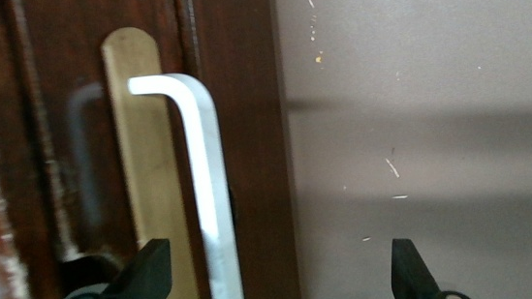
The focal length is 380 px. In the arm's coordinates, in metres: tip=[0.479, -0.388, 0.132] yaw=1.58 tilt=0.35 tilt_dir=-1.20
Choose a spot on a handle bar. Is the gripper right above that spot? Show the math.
Handle bar: at (206, 178)
Going straight down, the gripper lands at: (351, 147)
Offset right in the picture ≈ -0.026 m
Offset up in the picture ≈ 0.035 m (as if seen from straight overhead; perspective puts the point's pixel below the landing spot)
Picture right, in the arm's axes = (cos(yaw), sin(yaw)) = (cos(1.58), sin(1.58)) = (-0.009, 1.000)
Picture up, in the arm's axes = (-sin(yaw), cos(yaw)) = (-1.000, -0.009)
Move = offset right · picture right + offset up · picture up = -0.026 · (-0.009, 1.000) + 0.035 · (-1.000, -0.009) = (-0.035, -0.026) m
New position = tip + move = (0.479, -0.388) + (-0.035, -0.026) = (0.444, -0.414) m
Distance to move = √((-0.035)² + (-0.026)²) = 0.044 m
Lined up (within 0.02 m)? 0.044 ≥ 0.02, so no
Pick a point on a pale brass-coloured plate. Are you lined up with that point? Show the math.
Pale brass-coloured plate: at (138, 161)
Going straight down, the gripper lands at: (351, 147)
Offset right in the picture ≈ -0.055 m
Offset up in the picture ≈ 0.042 m (as if seen from straight overhead; perspective puts the point's pixel below the landing spot)
Picture right, in the arm's axes = (cos(yaw), sin(yaw)) = (cos(1.58), sin(1.58)) = (-0.009, 1.000)
Picture up, in the arm's axes = (-sin(yaw), cos(yaw)) = (-1.000, -0.009)
Move = offset right · picture right + offset up · picture up = -0.055 · (-0.009, 1.000) + 0.042 · (-1.000, -0.009) = (-0.042, -0.055) m
New position = tip + move = (0.479, -0.388) + (-0.042, -0.055) = (0.437, -0.443) m
Distance to move = √((-0.042)² + (-0.055)²) = 0.069 m
Lined up (within 0.02 m)? 0.069 ≥ 0.02, so no
